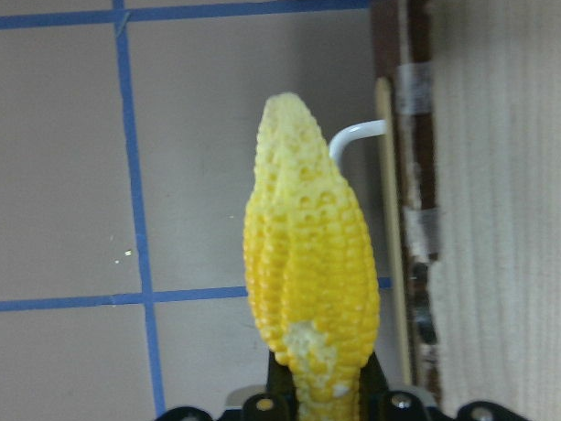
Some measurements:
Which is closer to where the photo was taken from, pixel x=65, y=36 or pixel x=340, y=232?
Pixel x=340, y=232
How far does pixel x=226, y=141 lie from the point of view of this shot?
Approx. 37.1 cm
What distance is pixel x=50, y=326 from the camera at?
Approx. 40.3 cm
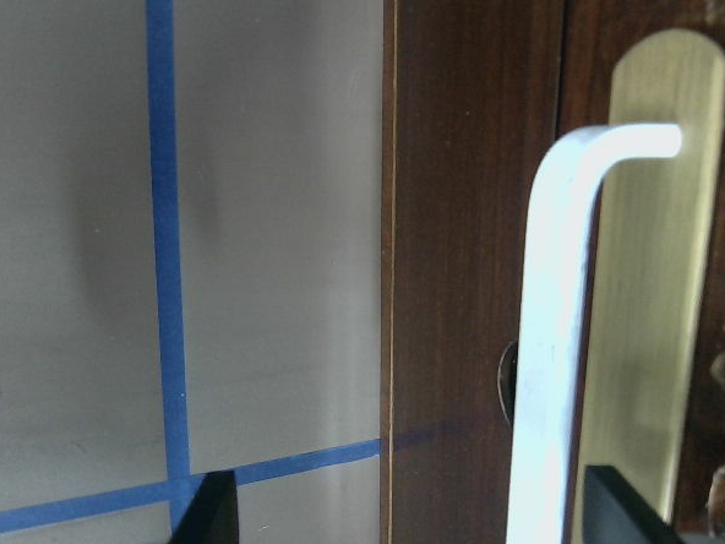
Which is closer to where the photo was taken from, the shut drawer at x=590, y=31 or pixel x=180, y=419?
The shut drawer at x=590, y=31
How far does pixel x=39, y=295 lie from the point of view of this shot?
Approx. 22.4 cm
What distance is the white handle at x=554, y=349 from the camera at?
Approx. 12.8 cm
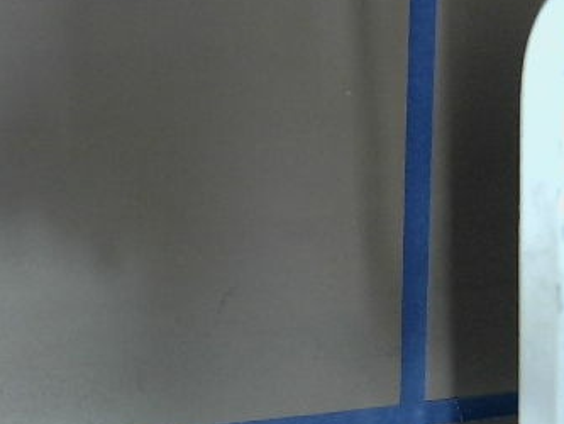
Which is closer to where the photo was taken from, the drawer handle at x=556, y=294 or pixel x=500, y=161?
The drawer handle at x=556, y=294
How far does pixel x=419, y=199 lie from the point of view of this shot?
Approx. 28.0 cm
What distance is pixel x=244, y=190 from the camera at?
Approx. 26.3 cm
